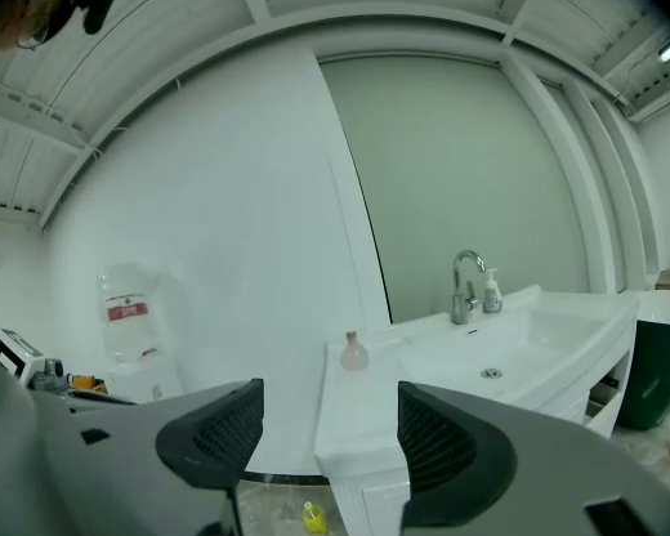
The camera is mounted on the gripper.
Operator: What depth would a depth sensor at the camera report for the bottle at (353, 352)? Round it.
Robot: about 52 cm
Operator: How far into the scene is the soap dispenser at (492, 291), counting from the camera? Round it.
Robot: about 62 cm
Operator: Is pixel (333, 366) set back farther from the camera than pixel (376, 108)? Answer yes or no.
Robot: no
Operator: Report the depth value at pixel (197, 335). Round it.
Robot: about 76 cm
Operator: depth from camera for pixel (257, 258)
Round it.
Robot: about 76 cm
